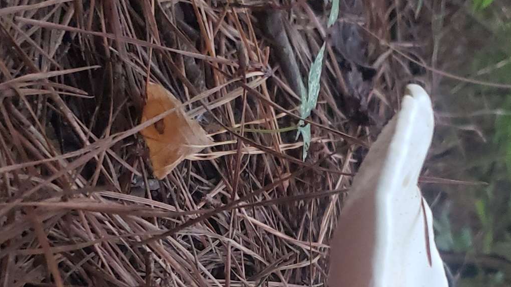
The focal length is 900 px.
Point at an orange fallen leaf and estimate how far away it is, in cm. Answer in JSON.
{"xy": [170, 131], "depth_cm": 24.5}
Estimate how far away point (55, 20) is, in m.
0.226
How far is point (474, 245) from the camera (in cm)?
38.6
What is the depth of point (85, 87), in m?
0.236
